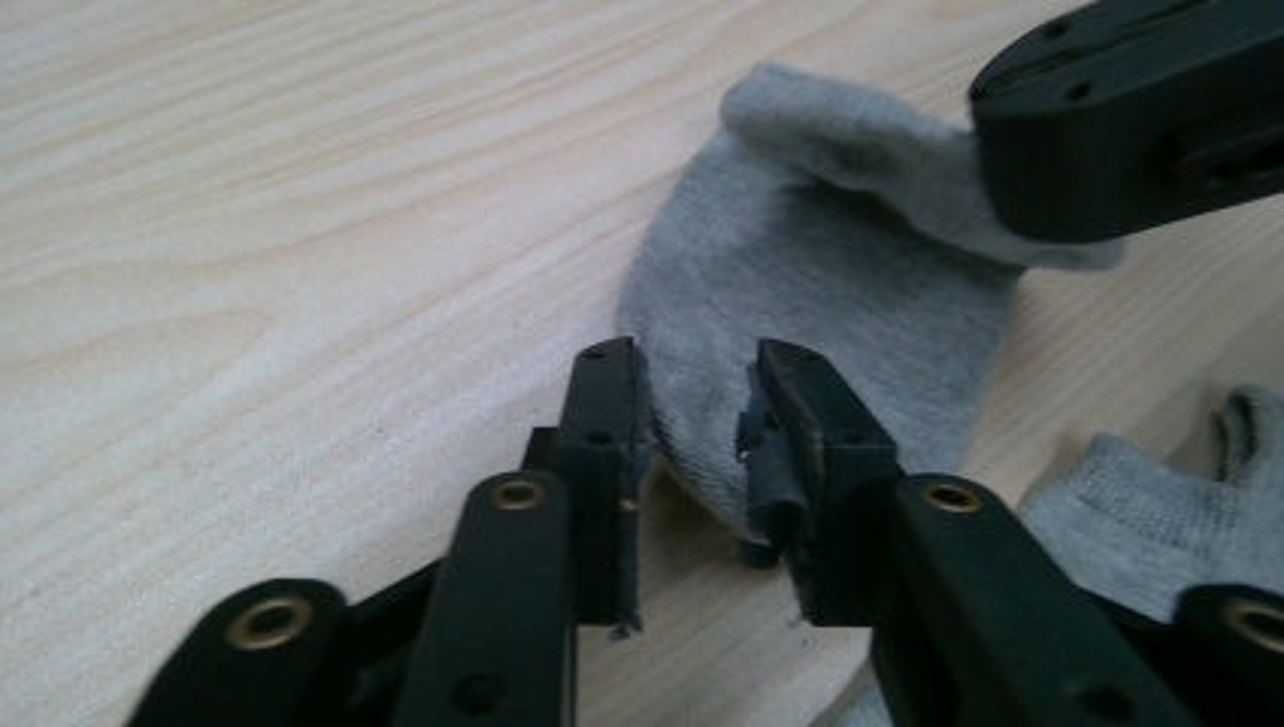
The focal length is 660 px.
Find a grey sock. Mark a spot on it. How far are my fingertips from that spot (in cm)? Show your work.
Where the fingertips would meet: pixel (700, 375), depth ~ 11.2 cm
Grey sock: pixel (831, 246), depth ~ 13.9 cm
Ahead = object depth - fingertip depth = 13.9 - 11.2 = 2.7 cm
Right of the fingertips ~ 3.0 cm
Down from the fingertips ~ -2.7 cm
Distance = sqrt(ahead**2 + right**2 + down**2) = sqrt(2.7**2 + 3.0**2 + (-2.7)**2) = 4.9 cm
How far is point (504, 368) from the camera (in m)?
0.13
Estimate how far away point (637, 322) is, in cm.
12.1
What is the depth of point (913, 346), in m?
0.13
